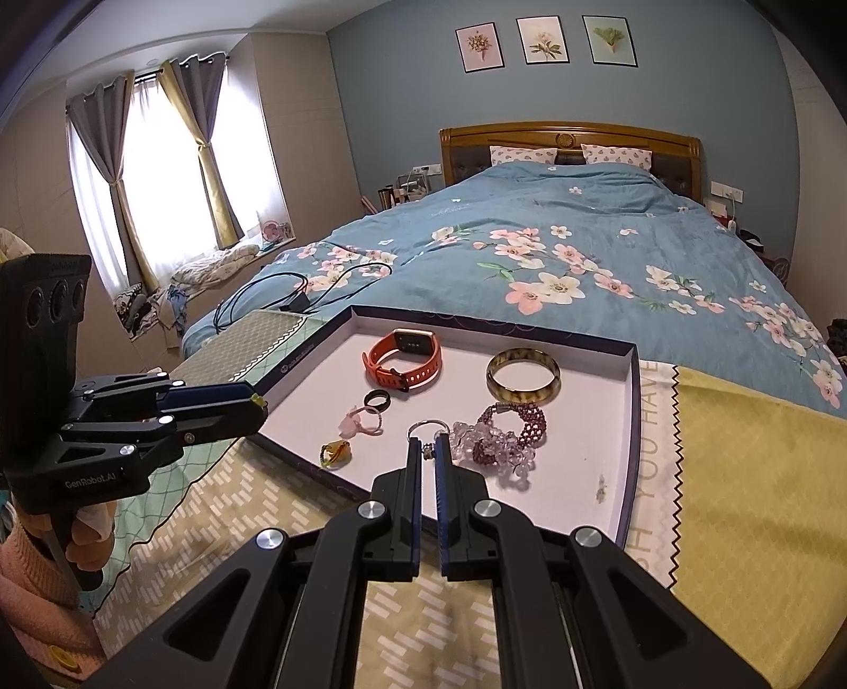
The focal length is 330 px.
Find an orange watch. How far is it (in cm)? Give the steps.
Pixel: (404, 341)
Endpoints: (371, 377), (437, 340)
Size in pixels = √((437 - 371)² + (377 - 340)²) = 76 px
True size ≈ 6.8 cm
Depth = focal length · true size / size in pixels = 330 · 6.8 / 76 = 29.5 cm
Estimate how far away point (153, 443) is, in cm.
9.9
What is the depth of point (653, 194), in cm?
114.9
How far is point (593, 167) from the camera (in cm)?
139.5
